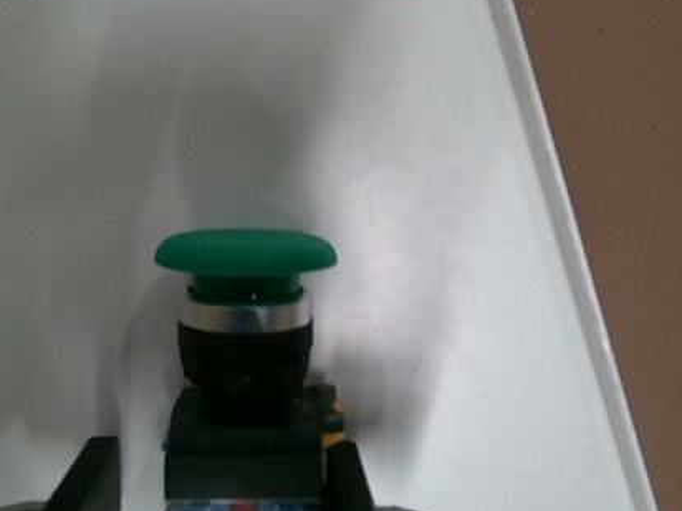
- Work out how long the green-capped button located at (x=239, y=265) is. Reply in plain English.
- The span of the green-capped button located at (x=239, y=265) along its longest direction is 4 cm.
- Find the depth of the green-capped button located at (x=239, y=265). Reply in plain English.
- The picture puts the green-capped button located at (x=239, y=265) at a depth of 14 cm.
